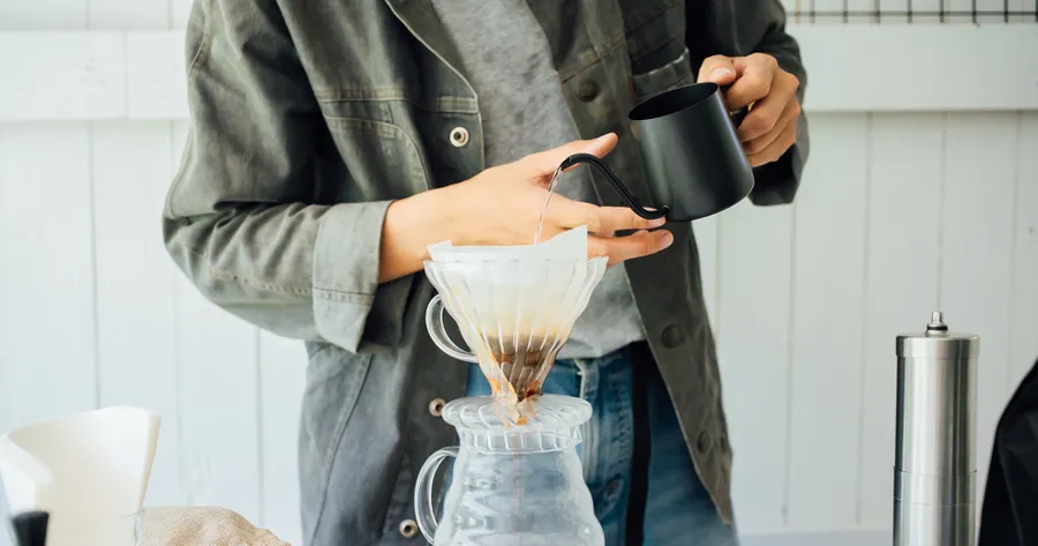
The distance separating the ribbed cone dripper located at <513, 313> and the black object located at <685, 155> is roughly 18 cm.
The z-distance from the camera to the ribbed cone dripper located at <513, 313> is 92 cm.
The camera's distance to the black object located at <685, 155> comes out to 101 cm.
